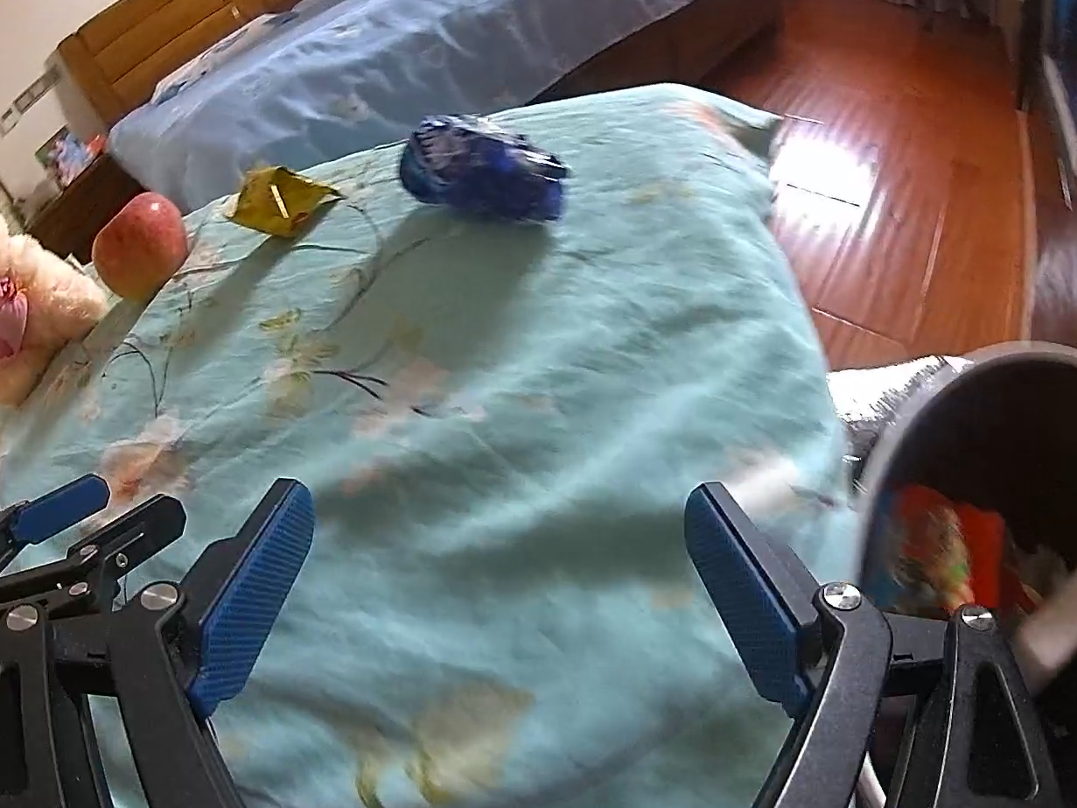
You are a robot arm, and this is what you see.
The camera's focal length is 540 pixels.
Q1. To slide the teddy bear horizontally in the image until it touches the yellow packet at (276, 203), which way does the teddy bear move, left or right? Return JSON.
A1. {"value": "right"}

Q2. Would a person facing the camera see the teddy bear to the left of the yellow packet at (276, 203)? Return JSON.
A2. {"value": "no"}

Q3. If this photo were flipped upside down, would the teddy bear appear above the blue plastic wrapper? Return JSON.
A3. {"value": "yes"}

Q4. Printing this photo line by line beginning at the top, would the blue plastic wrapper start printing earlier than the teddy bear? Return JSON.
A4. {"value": "yes"}

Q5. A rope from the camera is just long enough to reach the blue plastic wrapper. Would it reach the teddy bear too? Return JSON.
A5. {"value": "no"}

